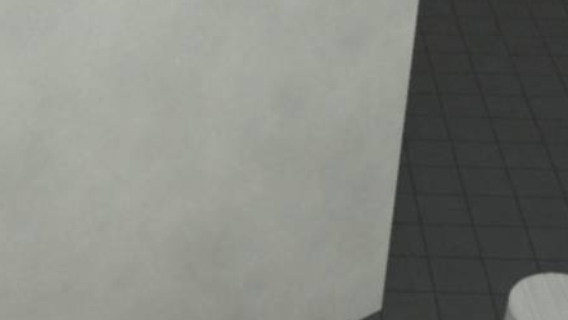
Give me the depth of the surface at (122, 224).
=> 49.2 cm
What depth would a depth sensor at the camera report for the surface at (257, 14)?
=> 48.2 cm
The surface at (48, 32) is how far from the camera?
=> 42.0 cm
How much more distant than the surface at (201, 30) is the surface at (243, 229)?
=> 7.7 cm
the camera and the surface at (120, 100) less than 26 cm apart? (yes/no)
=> no
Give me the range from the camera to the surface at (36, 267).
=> 47.3 cm
